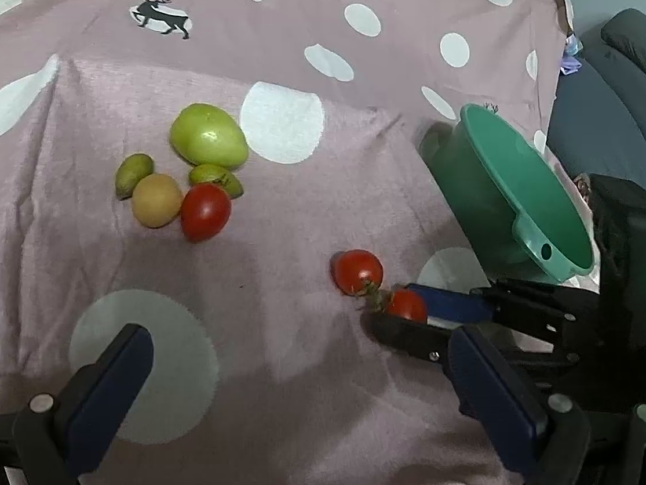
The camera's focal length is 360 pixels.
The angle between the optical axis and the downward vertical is 44°.
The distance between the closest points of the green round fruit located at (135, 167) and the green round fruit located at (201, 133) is 19 mm.
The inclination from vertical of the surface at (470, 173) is 12°.
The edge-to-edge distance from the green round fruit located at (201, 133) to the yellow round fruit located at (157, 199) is 28 mm.
